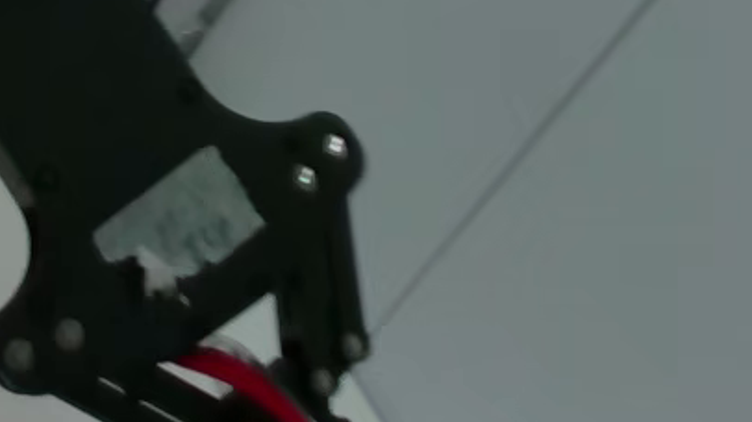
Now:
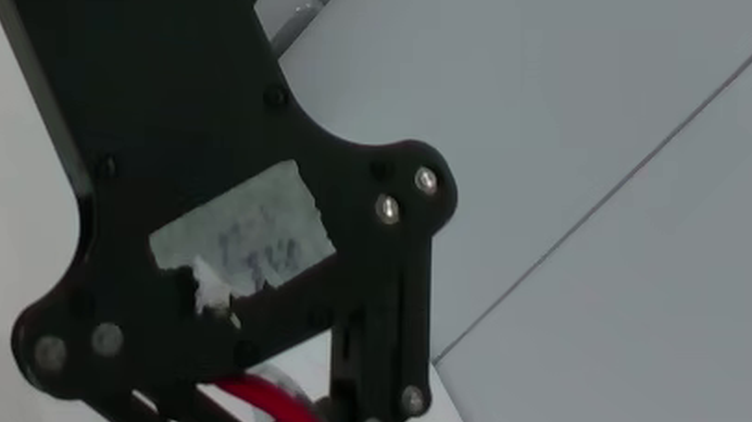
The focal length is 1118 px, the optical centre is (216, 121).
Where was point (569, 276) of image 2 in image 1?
[472, 257]
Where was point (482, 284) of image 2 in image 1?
[393, 274]
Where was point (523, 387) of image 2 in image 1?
[440, 368]
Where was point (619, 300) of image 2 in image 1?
[520, 274]
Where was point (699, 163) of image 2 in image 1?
[578, 137]
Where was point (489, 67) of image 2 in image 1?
[379, 67]
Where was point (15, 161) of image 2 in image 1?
out of view
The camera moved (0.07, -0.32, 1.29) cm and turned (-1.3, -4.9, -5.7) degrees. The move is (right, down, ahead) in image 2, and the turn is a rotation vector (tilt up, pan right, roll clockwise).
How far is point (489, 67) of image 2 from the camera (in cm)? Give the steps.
Match in image 1: (379, 67)
Lens distortion: small
With the camera's turn undone = (379, 67) rotated by (1.3, 4.9, 5.7) degrees = (484, 62)
Disparity in x = 484 - 489 = -5 px, too small to triangulate
Depth by eye ~ 57.1 cm
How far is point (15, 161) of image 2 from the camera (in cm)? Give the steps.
Match in image 1: out of view, so can't triangulate
Depth by eye ~ 37.1 cm
